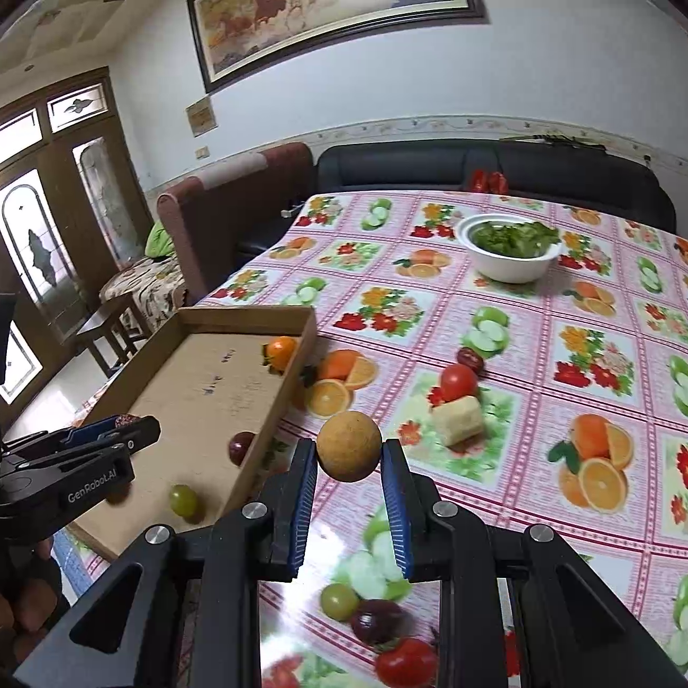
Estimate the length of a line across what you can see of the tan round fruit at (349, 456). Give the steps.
True size ≈ 2.7 cm
Endpoints: (349, 410), (349, 482)
Size in the image = 482 - 410 = 72 px
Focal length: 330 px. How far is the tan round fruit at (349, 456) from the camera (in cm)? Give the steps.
Depth = focal length · true size / size in the image = 330 · 2.7 / 72 = 12.4 cm
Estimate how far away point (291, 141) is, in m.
1.716
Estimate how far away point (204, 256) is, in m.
1.327
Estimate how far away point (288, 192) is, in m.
1.617
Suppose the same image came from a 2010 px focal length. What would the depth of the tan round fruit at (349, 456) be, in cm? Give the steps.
Depth = focal length · true size / size in the image = 2010 · 2.7 / 72 = 75.4 cm
